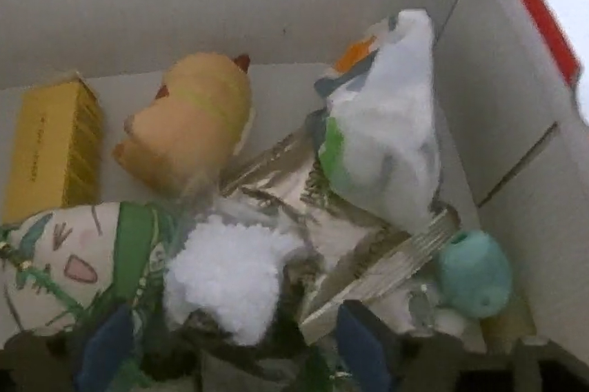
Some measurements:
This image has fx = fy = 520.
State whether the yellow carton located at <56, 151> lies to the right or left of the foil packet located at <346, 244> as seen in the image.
left
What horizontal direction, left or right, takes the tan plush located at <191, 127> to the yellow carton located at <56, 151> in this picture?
left
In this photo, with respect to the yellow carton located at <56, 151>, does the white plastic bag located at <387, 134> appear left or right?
right
